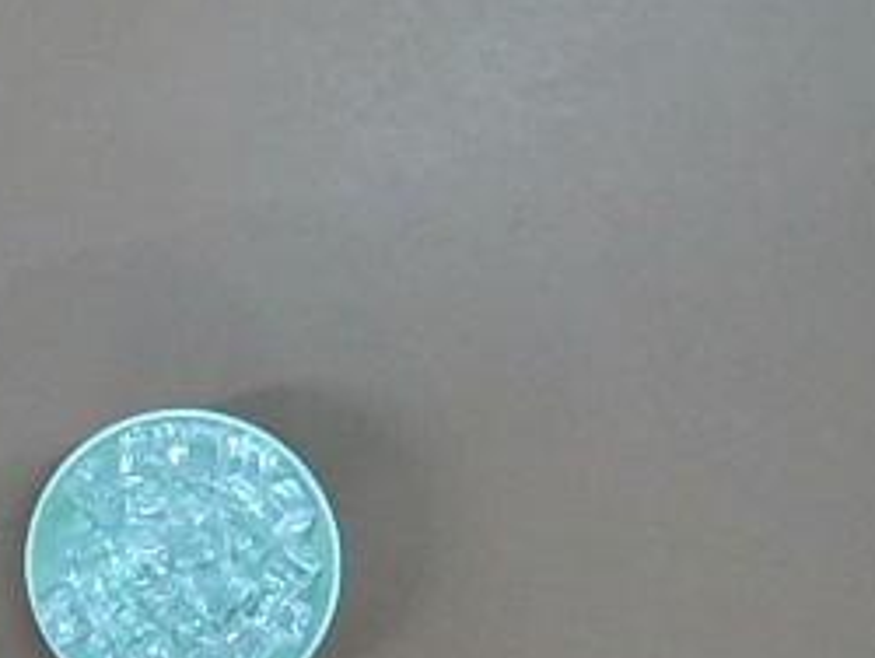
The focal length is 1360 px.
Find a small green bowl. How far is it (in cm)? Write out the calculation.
Pixel: (180, 561)
Endpoints: (26, 565), (341, 565)
Span in pixels = 341 - 26 = 315 px
True span: about 13.5 cm
Distance from the camera = focal length * true span / span in pixels = 1360 * 13.5 / 315 = 58.3 cm
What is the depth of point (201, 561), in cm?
59.5
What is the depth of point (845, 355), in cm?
62.4
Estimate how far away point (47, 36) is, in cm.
60.7
